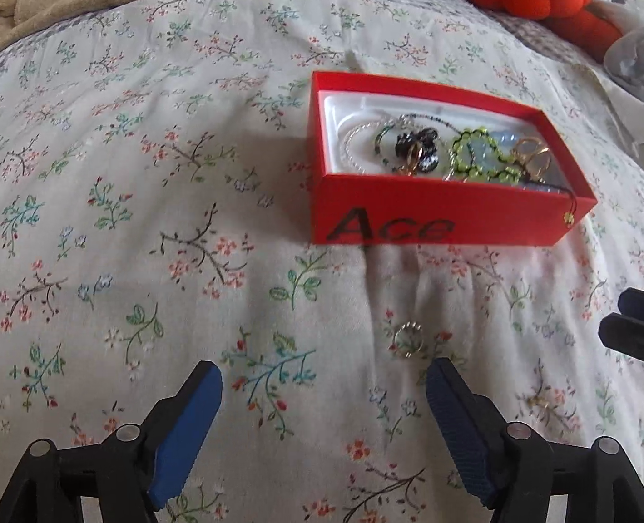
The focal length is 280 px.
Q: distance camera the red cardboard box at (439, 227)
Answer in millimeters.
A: Around 181 mm.
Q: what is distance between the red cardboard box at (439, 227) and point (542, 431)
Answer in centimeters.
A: Around 13.3 cm.
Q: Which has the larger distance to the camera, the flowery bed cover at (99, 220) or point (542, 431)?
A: The flowery bed cover at (99, 220).
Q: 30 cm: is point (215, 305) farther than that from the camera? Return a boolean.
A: False
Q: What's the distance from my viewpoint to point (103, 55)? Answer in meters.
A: Around 0.309 m.
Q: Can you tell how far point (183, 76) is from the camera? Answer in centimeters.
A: Around 28.8 cm.
